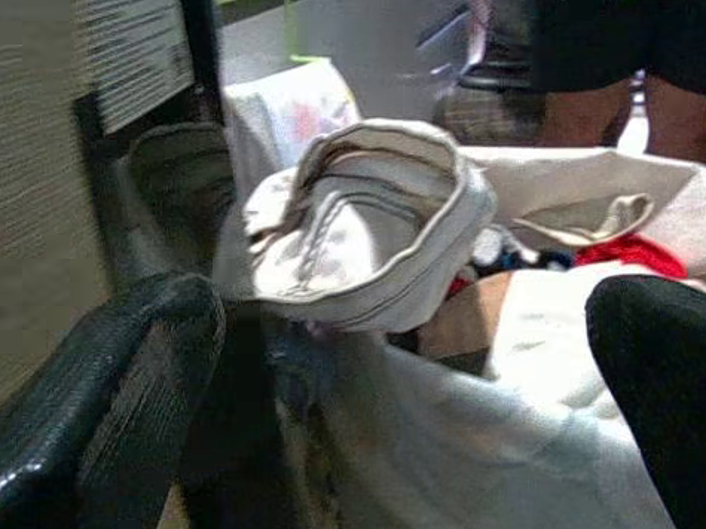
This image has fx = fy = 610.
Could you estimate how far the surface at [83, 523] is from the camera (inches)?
2.5 inches from the camera.
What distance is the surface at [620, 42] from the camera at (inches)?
Estimated at 37.0 inches.
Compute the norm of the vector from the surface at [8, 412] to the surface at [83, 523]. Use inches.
approx 0.5 inches
